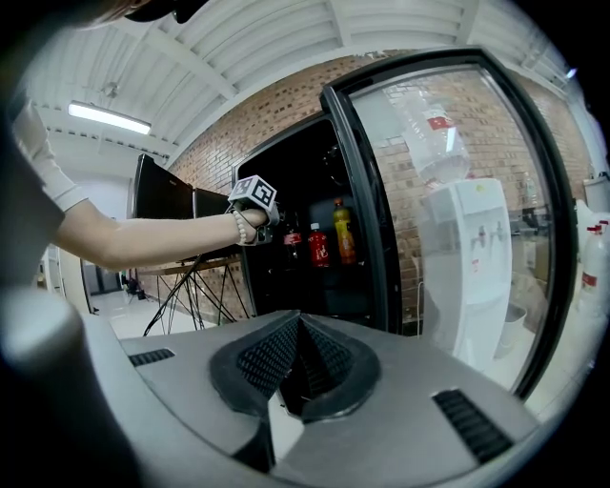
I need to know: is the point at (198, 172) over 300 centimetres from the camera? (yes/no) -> no
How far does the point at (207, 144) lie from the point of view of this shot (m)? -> 1.459 metres
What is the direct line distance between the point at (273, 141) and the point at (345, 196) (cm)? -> 34.9 centimetres
